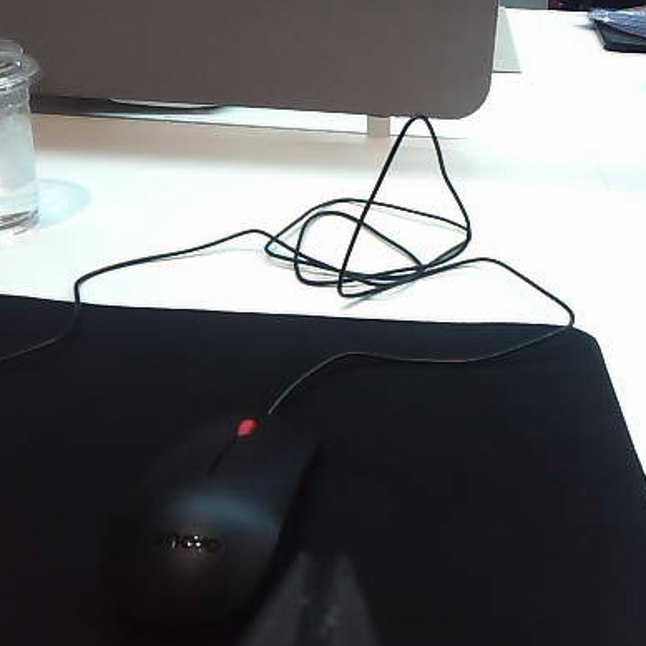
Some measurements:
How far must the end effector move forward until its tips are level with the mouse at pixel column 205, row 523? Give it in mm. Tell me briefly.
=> Still 114 mm.
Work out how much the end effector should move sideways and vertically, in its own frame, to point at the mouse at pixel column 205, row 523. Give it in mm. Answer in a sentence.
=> The alignment correction needed for the mouse at pixel column 205, row 523 in the tool frame is 58 mm left and 118 mm down.
